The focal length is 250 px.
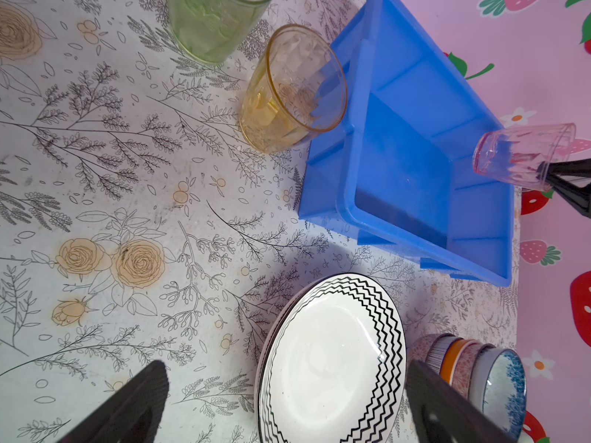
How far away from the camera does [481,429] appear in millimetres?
64

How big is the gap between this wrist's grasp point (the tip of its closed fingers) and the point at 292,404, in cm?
21.0

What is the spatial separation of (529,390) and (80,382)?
934 mm

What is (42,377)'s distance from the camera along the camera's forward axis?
0.170 metres

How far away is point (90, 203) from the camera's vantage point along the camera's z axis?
19.7 cm

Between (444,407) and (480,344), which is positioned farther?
(480,344)

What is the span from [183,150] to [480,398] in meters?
0.401

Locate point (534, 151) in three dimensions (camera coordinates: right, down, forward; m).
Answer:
(0.324, -0.088, 0.350)

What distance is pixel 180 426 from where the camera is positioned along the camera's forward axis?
0.701 ft

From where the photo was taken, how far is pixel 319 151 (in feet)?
0.956

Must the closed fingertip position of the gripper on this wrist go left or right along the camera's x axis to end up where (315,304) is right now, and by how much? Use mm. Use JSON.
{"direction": "right", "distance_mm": 25}

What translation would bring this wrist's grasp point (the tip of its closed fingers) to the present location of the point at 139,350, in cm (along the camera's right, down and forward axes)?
(-13.0, 4.8, 11.2)

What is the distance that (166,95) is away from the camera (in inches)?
9.31

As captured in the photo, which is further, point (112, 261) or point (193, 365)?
point (193, 365)

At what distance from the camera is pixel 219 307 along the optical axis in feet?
0.799

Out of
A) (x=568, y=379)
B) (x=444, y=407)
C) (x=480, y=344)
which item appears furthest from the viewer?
(x=568, y=379)

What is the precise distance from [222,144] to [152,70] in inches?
3.33

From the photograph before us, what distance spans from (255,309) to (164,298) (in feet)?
0.294

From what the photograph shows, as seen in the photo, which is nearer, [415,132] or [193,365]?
[193,365]

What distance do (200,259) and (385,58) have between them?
0.334 meters

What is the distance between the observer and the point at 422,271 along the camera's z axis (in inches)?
17.16

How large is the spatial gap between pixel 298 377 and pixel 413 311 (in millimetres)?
244

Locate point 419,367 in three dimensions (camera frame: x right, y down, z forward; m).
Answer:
(0.047, 0.052, 0.094)

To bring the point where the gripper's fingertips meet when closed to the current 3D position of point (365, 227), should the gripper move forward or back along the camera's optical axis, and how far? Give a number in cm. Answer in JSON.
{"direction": "forward", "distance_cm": 14.5}

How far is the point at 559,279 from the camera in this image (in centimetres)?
66.5

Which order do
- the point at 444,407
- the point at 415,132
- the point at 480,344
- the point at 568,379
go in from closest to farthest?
the point at 444,407 < the point at 480,344 < the point at 415,132 < the point at 568,379

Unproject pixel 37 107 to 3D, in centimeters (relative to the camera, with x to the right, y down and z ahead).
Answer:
(-19.5, -8.0, 18.5)
